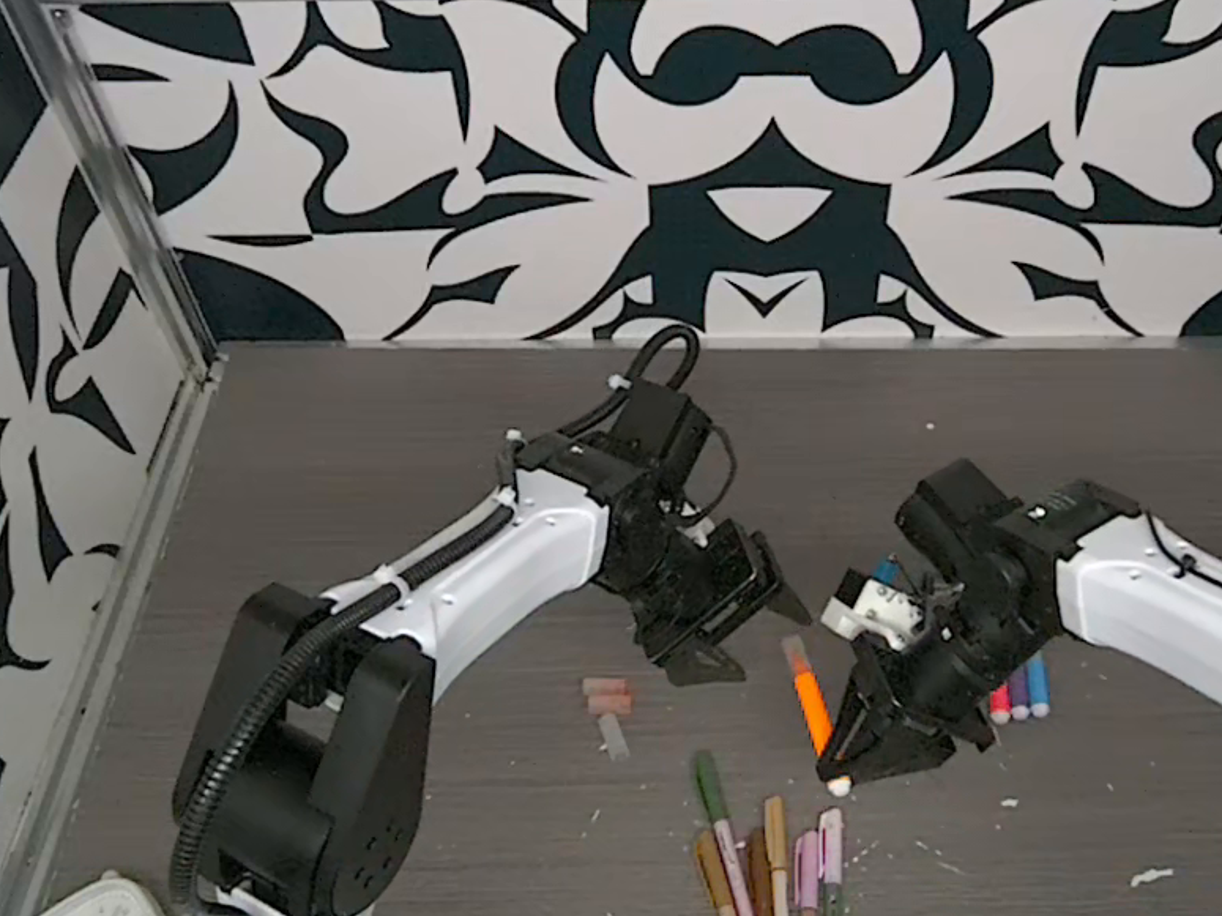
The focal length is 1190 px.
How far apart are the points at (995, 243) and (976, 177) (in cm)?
8.3
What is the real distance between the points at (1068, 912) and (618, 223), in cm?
72.3
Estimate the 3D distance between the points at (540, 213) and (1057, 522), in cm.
67.0
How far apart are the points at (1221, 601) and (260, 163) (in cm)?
92.3
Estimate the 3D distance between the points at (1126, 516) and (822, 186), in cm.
58.1
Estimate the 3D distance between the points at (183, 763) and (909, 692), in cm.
42.0
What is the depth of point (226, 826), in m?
0.513
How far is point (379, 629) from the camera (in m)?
0.529
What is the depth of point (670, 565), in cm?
78.8
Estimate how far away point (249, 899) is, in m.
0.543
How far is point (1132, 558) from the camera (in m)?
0.617
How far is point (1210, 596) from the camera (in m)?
0.576
